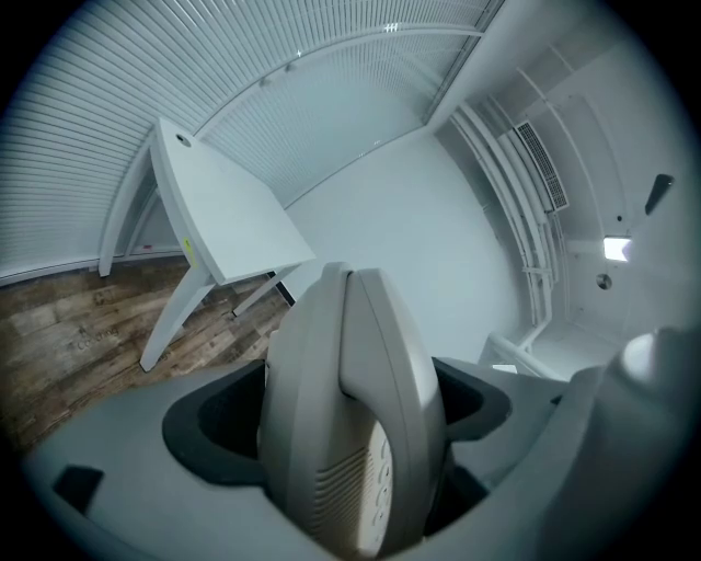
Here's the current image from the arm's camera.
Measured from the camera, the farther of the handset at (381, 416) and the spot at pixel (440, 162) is the spot at pixel (440, 162).
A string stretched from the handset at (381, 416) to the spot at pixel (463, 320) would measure 2.35 m.
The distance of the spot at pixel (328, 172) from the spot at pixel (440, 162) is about 1.22 m.
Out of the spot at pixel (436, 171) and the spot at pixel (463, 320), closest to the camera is the spot at pixel (436, 171).
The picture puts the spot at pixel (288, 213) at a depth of 1.43 m.
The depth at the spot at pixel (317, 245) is 1.53 m.
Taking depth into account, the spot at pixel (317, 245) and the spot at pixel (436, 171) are 1.48 m apart.
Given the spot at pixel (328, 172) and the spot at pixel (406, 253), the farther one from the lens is the spot at pixel (406, 253).
